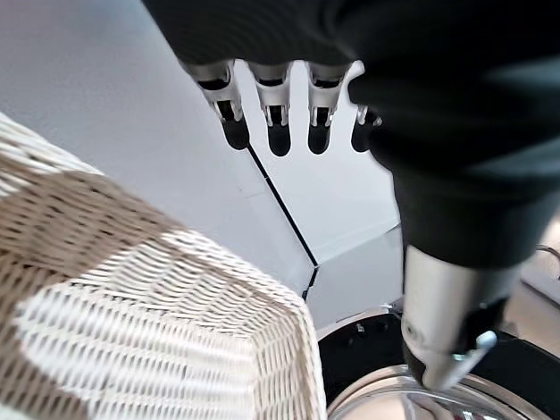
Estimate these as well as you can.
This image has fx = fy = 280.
Would you say point (121,251) is behind point (407,222), depth-wise, from the camera's view?
A) Yes B) No
A

Would you say point (268,95) is behind point (240,264), depth-wise, from the camera's view?
A) No B) Yes
A

Would you say point (66,180) is behind point (85,252), depth-wise, from the camera's view?
A) Yes B) No
B

What is the depth value of point (34,264)?
A) 14.9 cm B) 29.2 cm
A

